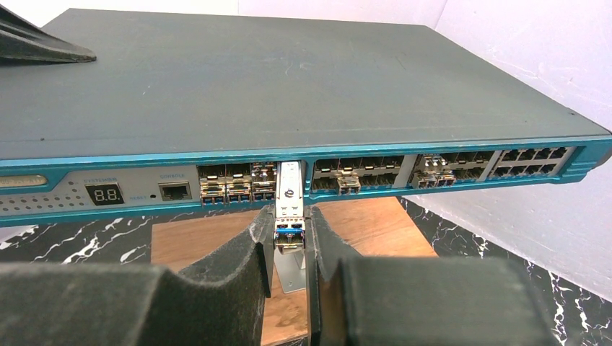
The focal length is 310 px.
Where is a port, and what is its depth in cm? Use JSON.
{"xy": [175, 191], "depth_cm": 17.7}
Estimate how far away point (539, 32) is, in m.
0.425
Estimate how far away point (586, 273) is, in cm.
51.8
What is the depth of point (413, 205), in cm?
62.6
